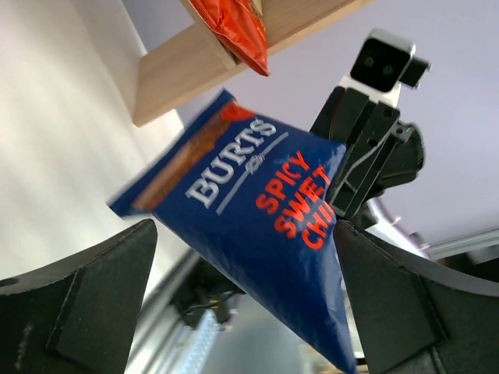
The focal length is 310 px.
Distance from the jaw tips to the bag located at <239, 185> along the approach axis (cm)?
Around 3.6 cm.
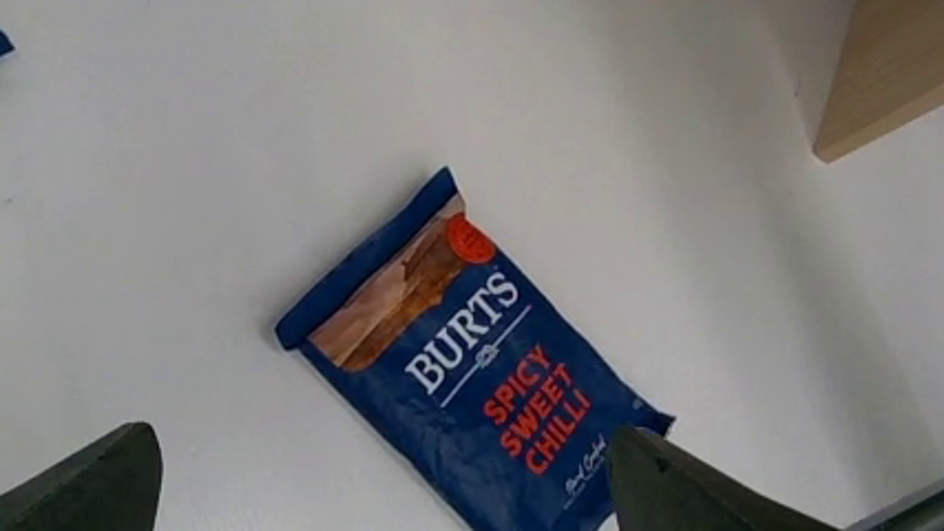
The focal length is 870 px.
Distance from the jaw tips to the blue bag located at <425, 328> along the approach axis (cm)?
Around 20.0 cm.
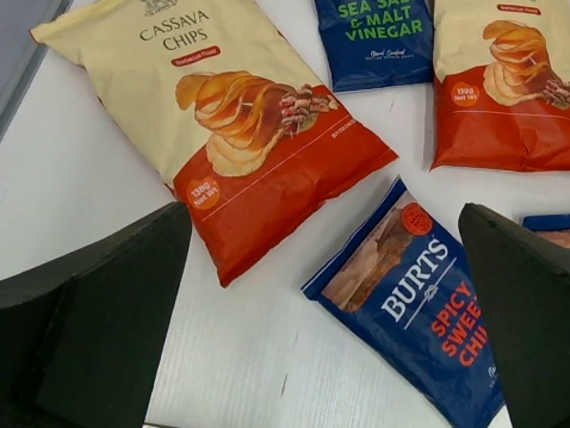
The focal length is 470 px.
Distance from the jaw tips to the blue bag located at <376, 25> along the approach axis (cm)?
Around 34.1 cm.
